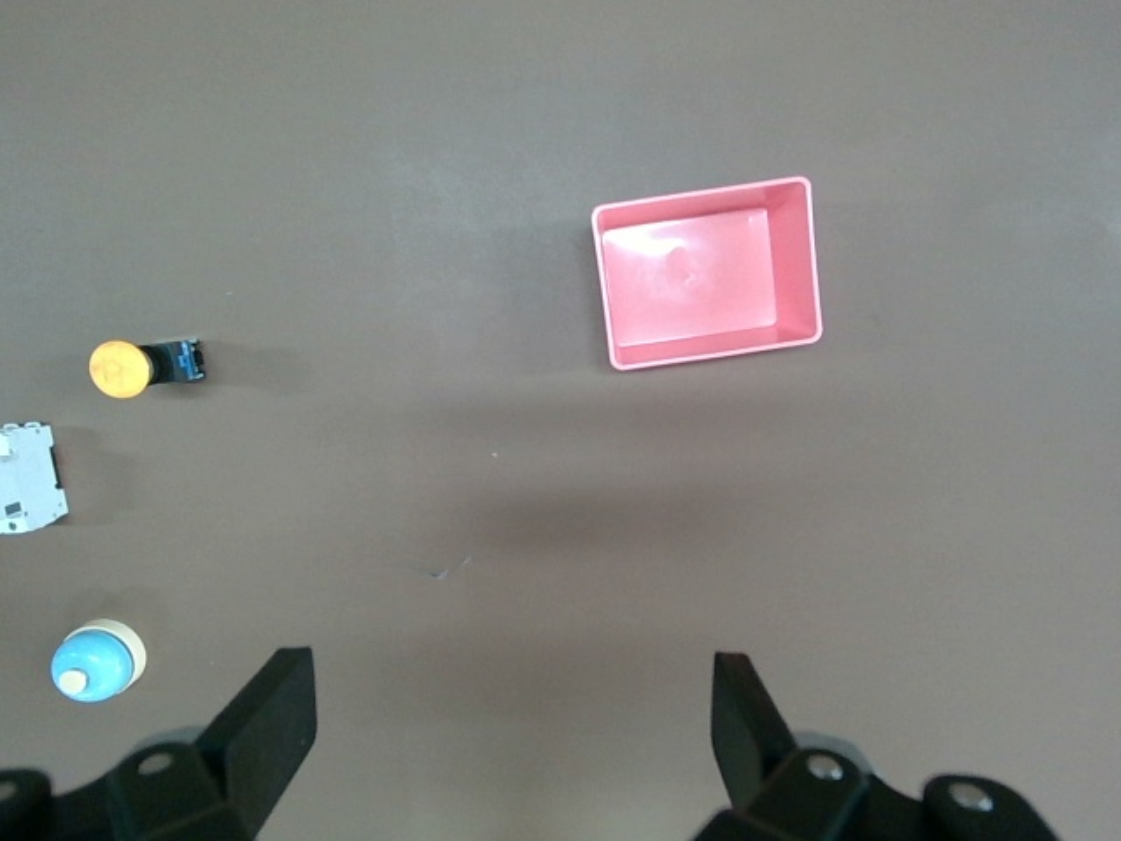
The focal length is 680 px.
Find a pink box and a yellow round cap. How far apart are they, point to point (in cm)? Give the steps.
Pink box: at (706, 270), depth ~ 51.5 cm
Yellow round cap: at (123, 372), depth ~ 45.1 cm
Difference in the image plane ~ 41.2 cm
Depth difference = 51.5 - 45.1 = 6.4 cm
Distance = sqrt(difference in the image plane**2 + depth difference**2) = sqrt(41.2**2 + 6.4**2) = 41.7 cm
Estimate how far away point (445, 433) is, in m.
0.54
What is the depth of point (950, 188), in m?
0.51
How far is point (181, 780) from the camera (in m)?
0.10
